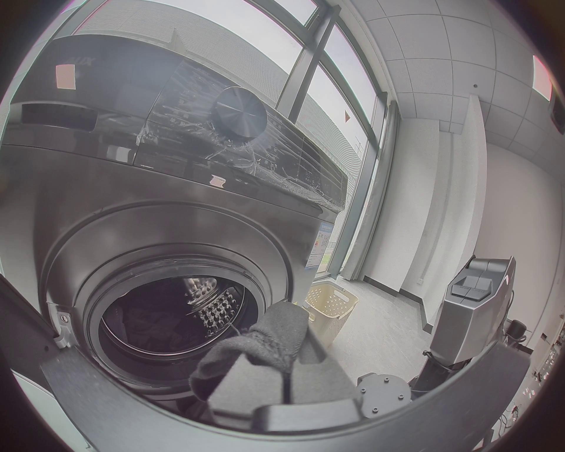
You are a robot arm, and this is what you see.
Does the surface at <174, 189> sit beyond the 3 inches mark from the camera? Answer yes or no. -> Yes
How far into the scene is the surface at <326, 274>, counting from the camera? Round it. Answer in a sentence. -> In this image, the depth of the surface at <326, 274> is roughly 74 inches.
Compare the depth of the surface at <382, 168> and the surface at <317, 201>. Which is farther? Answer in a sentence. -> Given the surface at <382, 168> and the surface at <317, 201>, the farther one from the lens is the surface at <382, 168>.
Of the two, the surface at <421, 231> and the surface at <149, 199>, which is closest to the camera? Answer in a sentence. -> In the depth comparison of the surface at <421, 231> and the surface at <149, 199>, the closer one is the surface at <149, 199>.
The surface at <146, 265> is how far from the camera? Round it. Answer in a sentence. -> The range from the camera to the surface at <146, 265> is 5 inches.
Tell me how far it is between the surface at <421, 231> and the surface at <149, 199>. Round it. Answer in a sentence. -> distance from the surface at <421, 231> to the surface at <149, 199> is roughly 101 inches
